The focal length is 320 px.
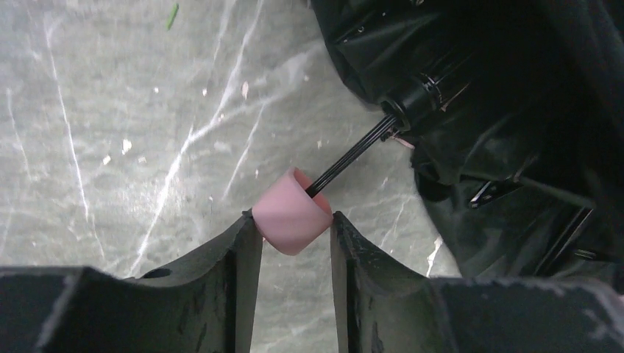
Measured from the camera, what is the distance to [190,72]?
156mm

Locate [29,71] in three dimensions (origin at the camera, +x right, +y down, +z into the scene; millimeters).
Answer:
(-131, -49, 146)

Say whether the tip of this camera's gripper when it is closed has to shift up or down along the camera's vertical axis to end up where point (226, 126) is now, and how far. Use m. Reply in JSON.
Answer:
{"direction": "up", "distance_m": 0.045}

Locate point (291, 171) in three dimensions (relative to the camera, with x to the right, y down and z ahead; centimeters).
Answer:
(-0.9, -0.3, 14.0)

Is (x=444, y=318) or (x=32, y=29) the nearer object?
(x=444, y=318)

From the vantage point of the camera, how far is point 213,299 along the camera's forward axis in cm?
7.1

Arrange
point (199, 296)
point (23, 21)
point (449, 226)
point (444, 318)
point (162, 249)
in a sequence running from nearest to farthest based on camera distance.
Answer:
1. point (444, 318)
2. point (199, 296)
3. point (23, 21)
4. point (162, 249)
5. point (449, 226)

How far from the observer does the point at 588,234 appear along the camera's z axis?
7.73 inches

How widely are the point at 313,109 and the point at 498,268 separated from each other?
6.57 inches

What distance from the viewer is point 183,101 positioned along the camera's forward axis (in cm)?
16.0

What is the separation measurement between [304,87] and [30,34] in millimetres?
126

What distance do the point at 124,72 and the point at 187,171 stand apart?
5.6 centimetres

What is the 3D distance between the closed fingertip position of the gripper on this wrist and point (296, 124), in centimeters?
5.2

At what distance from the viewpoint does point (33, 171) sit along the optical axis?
0.524ft

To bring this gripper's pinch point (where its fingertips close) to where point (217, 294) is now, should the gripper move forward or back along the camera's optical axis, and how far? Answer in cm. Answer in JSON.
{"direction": "back", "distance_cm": 7.5}

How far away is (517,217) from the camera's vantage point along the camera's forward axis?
20.2 cm

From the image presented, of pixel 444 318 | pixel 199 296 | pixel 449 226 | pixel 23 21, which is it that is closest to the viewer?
pixel 444 318

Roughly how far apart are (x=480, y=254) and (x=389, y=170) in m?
0.09

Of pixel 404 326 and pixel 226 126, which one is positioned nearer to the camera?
pixel 404 326

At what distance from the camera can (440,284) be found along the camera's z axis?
0.04 meters

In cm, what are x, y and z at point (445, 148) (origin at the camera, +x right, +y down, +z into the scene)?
(6.1, -1.3, 14.4)

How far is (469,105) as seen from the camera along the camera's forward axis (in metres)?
0.13

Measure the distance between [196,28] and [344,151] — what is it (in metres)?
0.10

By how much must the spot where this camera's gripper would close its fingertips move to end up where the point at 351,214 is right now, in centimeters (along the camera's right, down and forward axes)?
(3.1, 0.5, 4.7)

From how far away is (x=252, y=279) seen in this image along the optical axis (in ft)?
0.39

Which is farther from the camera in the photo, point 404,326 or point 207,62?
point 207,62

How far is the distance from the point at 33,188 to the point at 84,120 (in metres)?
0.05
